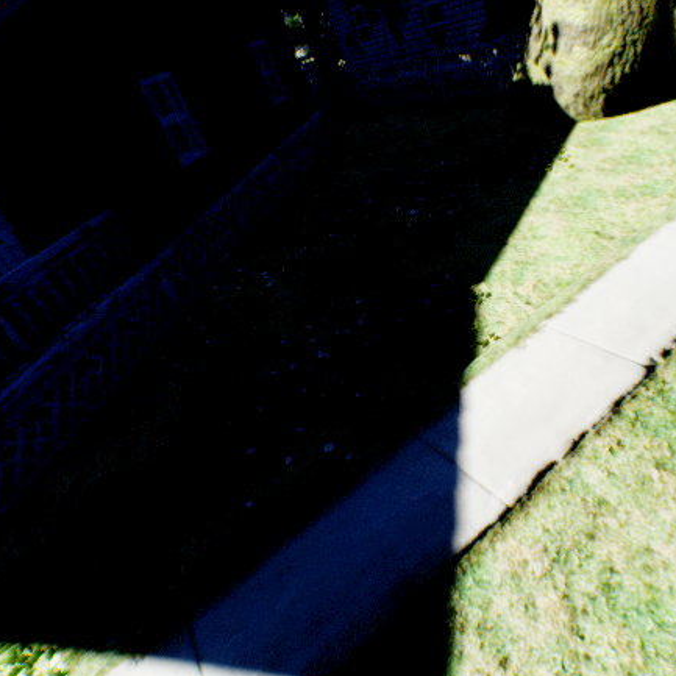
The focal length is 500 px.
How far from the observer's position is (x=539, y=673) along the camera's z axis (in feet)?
9.11

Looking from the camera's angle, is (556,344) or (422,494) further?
(556,344)

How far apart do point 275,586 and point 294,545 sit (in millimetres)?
313

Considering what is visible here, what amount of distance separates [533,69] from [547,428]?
970 centimetres

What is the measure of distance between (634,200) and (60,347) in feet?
25.6

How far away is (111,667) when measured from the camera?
3.89 m

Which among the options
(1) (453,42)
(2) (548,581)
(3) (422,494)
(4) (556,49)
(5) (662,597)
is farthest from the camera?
(1) (453,42)

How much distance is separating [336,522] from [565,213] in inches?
213

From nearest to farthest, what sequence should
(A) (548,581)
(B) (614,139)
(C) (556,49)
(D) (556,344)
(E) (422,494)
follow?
(A) (548,581), (E) (422,494), (D) (556,344), (B) (614,139), (C) (556,49)

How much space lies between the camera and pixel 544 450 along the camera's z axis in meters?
3.84

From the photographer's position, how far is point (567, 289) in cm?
528

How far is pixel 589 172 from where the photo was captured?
25.0 ft

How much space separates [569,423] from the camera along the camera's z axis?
3.94 metres

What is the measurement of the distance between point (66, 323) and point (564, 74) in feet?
33.1

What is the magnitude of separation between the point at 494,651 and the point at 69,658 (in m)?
3.23

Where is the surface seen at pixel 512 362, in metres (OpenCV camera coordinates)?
(1.71, 0.23, 4.73)

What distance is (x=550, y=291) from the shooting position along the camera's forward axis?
555 cm

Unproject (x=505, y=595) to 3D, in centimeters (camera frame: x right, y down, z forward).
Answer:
(105, 158, 315)

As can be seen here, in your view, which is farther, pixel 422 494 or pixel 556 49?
pixel 556 49

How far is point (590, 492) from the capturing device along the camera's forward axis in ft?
11.2

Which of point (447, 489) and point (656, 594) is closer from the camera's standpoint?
point (656, 594)

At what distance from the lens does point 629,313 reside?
464 cm

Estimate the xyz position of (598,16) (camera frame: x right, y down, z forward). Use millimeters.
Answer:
(4873, -6004, 8447)
